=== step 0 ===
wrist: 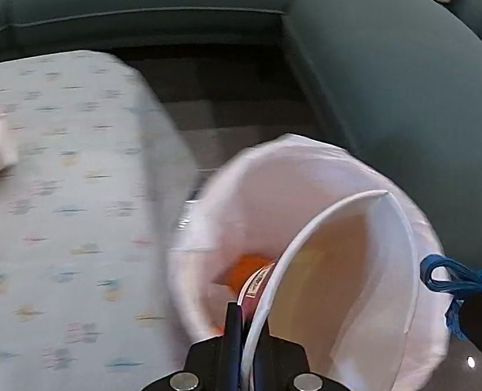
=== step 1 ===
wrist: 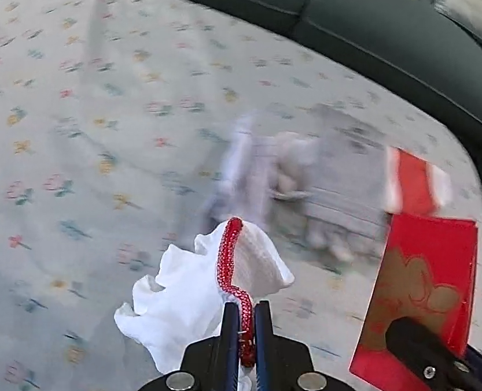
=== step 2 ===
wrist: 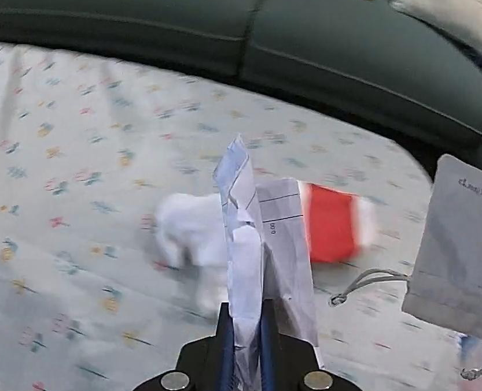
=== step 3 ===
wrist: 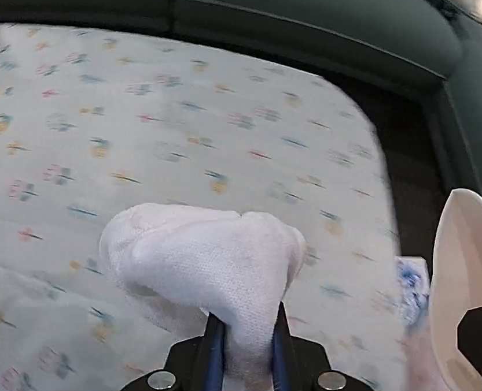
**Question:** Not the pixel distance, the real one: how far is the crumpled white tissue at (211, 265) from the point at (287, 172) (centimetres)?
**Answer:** 21.3 centimetres

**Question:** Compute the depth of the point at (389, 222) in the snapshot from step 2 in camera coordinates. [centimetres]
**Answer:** 35.1 centimetres

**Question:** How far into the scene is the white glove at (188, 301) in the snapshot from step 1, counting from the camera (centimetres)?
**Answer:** 13.8 centimetres

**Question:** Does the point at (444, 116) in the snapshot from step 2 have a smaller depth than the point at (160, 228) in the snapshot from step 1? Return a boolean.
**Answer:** false

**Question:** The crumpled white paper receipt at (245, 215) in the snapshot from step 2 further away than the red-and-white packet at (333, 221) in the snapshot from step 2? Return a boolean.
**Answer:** false

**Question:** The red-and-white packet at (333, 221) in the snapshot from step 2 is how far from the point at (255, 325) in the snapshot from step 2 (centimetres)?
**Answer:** 19.9 centimetres

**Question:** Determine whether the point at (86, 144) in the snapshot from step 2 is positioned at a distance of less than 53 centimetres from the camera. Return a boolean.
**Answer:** true

